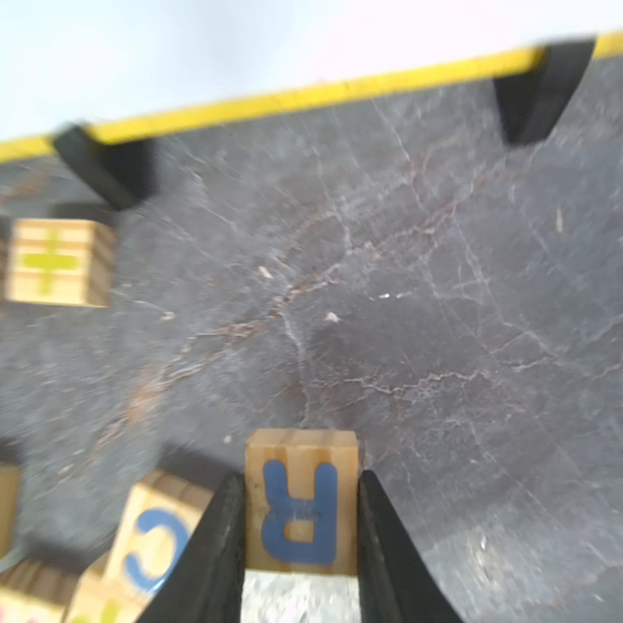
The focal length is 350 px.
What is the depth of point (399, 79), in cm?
11.6
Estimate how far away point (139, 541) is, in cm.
11.4
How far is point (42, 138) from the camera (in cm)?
12.4
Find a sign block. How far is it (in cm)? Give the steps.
Pixel: (59, 252)
Edges: (58, 303), (64, 219)
Span in the image = √((64 - 58)² + (303 - 219)²) = 84 px
True span ≈ 2.9 cm
Depth = focal length · true span / span in the image = 350 · 2.9 / 84 = 12.1 cm
